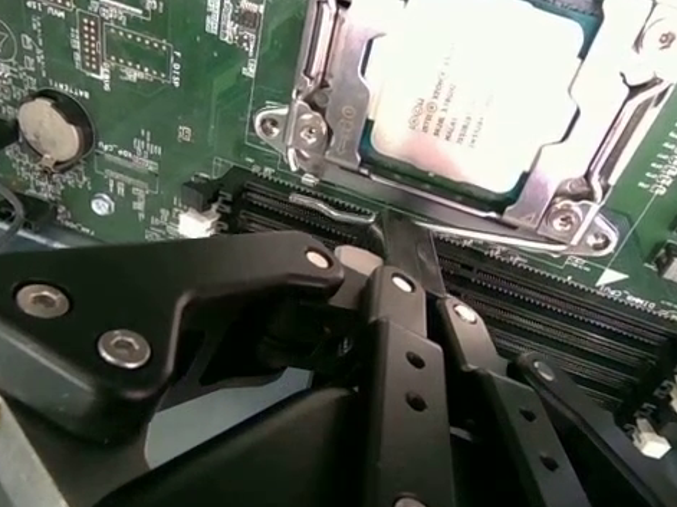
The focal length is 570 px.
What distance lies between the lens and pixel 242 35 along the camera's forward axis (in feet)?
0.489

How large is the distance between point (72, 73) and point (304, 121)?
0.240 ft

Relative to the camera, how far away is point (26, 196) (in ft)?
0.642

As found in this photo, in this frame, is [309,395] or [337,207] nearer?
[309,395]

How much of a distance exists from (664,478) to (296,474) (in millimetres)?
70

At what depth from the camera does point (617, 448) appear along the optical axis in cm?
10.2

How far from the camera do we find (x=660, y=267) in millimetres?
148

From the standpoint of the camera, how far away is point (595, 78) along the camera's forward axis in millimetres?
126

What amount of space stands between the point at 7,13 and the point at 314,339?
13.2 centimetres

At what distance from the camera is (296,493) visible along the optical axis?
0.070 m

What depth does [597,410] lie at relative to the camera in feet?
0.374

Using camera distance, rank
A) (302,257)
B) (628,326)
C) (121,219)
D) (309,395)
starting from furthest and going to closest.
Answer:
(121,219) → (628,326) → (302,257) → (309,395)

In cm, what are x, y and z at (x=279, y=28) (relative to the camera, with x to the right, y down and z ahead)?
(-1.5, -5.6, 14.6)

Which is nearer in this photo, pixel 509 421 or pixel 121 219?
pixel 509 421

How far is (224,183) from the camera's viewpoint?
0.163 meters

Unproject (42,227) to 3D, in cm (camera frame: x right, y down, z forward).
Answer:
(-10.3, -0.9, 20.0)
